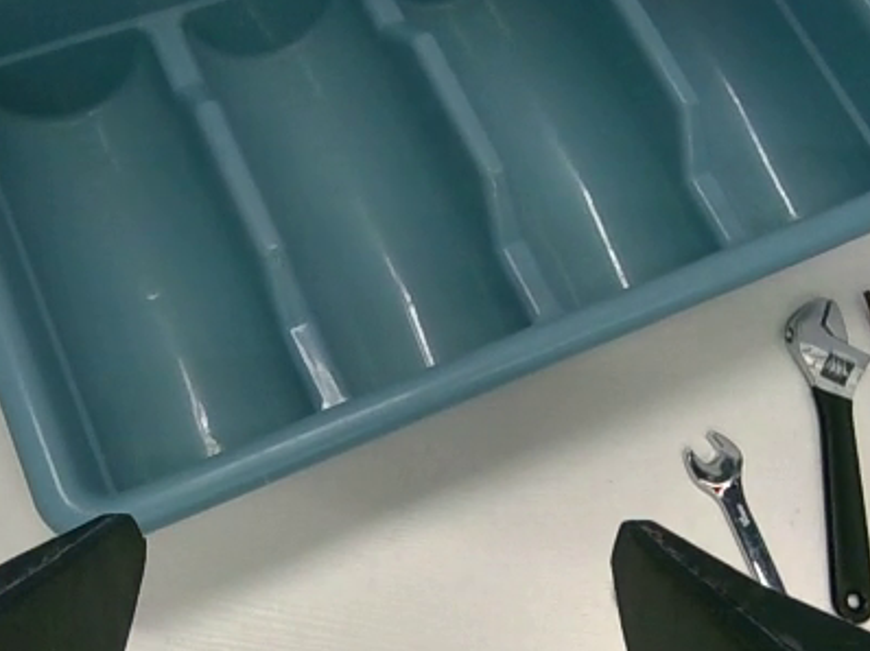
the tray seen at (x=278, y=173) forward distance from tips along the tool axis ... 33.9 centimeters.
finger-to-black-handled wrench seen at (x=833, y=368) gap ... 43.6 centimeters.
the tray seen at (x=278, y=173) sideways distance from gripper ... 7.0 centimeters left.
